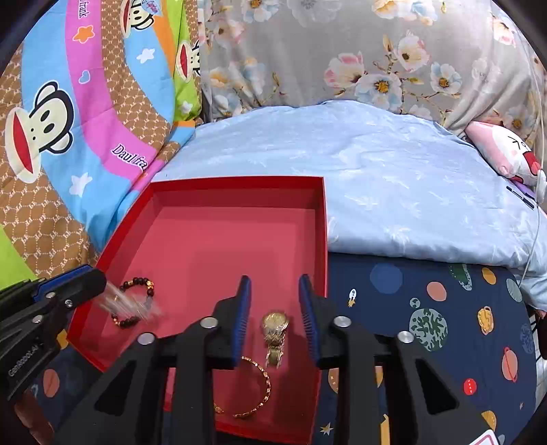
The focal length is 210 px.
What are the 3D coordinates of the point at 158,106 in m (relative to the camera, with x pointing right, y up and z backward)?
(-0.337, 0.360, -0.468)

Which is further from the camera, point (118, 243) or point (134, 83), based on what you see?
point (134, 83)

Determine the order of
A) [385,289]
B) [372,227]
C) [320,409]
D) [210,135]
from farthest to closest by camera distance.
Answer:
[210,135], [372,227], [385,289], [320,409]

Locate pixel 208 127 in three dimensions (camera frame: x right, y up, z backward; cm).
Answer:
(-24.1, 37.4, -68.1)

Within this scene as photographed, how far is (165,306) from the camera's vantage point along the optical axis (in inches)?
7.46

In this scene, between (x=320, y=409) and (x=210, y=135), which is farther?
(x=210, y=135)

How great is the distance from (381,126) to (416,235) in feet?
2.020

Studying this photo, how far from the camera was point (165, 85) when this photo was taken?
47.9cm

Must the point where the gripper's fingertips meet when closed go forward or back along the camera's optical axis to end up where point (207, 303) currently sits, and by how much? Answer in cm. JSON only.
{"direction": "forward", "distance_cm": 6.1}

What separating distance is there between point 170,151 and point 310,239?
442mm

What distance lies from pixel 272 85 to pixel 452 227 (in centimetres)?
90.7

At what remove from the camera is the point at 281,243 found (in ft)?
0.758

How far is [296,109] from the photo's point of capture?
2.694ft

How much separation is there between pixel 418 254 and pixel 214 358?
9.81 inches

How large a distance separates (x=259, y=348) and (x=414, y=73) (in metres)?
1.044

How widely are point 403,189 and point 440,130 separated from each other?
738 mm

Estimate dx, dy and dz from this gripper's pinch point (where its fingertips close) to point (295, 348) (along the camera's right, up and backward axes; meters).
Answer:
(0.016, -0.061, -0.027)

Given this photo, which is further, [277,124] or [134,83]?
[277,124]

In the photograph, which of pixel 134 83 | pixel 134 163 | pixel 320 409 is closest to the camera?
pixel 320 409

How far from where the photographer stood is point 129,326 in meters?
0.172

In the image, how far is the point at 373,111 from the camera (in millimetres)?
722

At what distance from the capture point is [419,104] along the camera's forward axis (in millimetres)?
655

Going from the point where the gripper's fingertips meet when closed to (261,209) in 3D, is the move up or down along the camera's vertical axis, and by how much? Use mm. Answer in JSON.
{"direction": "up", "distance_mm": 63}

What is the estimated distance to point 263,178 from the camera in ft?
0.772

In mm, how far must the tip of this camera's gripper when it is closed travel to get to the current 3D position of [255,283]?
76

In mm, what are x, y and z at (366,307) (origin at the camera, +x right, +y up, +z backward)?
(93, -78, -191)

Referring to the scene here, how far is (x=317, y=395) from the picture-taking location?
0.305 feet
